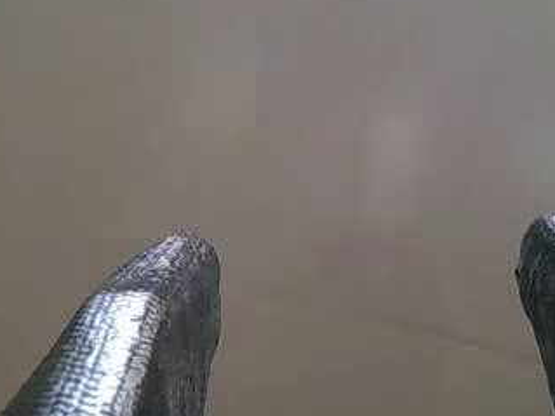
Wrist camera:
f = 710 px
far object the point at (441, 218) vs the point at (91, 395) ... the point at (441, 218)
nearer item, the point at (80, 18) vs the point at (192, 395) ... the point at (192, 395)
the point at (192, 395) to the point at (441, 218) straight line ... 264 millimetres
depth at the point at (260, 180) ... 350 millimetres
the point at (127, 96) camera range ... 348 millimetres
the point at (378, 258) depth value ... 353 millimetres
dist the point at (260, 180) to the point at (80, 18) ... 114 millimetres
